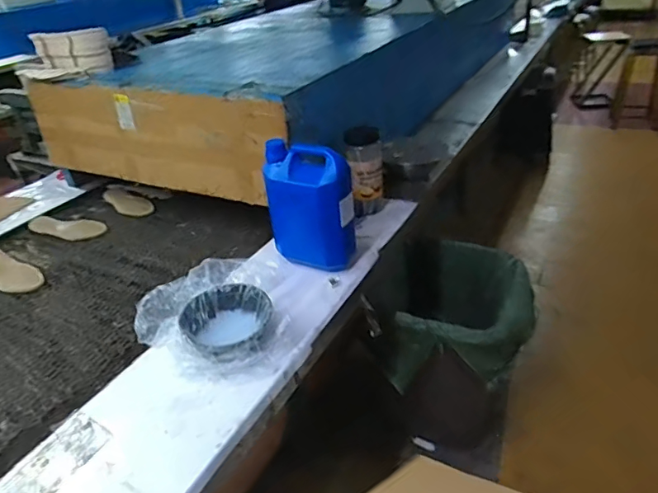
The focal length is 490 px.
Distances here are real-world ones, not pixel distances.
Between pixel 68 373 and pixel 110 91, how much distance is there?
73.8 cm

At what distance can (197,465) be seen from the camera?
0.718 meters

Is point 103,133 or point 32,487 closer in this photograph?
point 32,487

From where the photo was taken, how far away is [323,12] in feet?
6.993

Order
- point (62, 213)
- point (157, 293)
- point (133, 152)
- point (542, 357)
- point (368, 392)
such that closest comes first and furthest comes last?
1. point (157, 293)
2. point (133, 152)
3. point (62, 213)
4. point (368, 392)
5. point (542, 357)

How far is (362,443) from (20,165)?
1.831 metres

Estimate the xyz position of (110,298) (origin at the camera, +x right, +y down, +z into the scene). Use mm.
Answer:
(-510, 122, 1144)

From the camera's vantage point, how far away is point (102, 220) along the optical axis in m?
1.461

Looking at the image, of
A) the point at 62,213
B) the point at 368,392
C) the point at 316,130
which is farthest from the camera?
the point at 368,392

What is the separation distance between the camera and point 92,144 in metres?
1.437

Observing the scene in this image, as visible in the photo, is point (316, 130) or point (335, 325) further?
point (316, 130)

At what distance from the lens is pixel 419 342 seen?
1.308m

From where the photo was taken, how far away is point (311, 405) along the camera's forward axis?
1.376m

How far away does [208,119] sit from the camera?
118.1cm

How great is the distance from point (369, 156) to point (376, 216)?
167 mm

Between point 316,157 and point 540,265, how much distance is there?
1838mm

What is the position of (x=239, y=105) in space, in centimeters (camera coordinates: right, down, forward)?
(-20.1, -31.7, 110.4)

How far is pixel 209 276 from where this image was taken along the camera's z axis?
1.017 m

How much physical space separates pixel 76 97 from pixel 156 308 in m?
0.746

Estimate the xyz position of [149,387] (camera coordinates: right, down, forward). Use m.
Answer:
(-0.306, 0.241, 0.835)

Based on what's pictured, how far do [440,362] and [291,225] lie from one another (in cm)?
66.9

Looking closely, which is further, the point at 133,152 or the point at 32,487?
the point at 133,152

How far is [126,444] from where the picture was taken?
0.747 m
